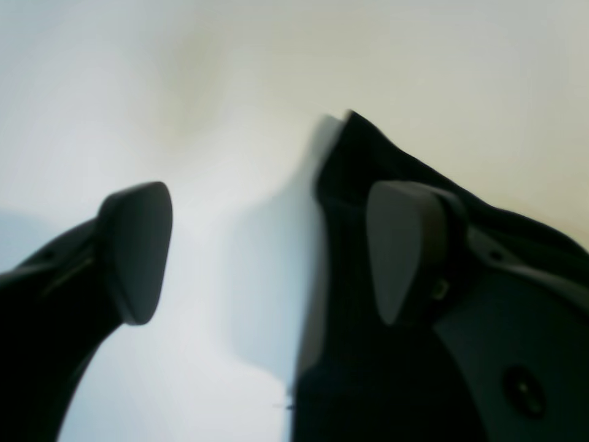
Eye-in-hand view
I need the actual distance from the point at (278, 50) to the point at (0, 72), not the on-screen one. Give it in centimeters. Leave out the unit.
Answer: 17.0
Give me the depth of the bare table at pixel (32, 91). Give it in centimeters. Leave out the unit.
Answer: 18.5
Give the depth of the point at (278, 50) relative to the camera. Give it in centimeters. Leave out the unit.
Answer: 23.3
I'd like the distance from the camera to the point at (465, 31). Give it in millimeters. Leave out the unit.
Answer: 282
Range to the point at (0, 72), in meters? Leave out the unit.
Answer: 0.185
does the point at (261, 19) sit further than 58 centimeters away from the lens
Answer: No
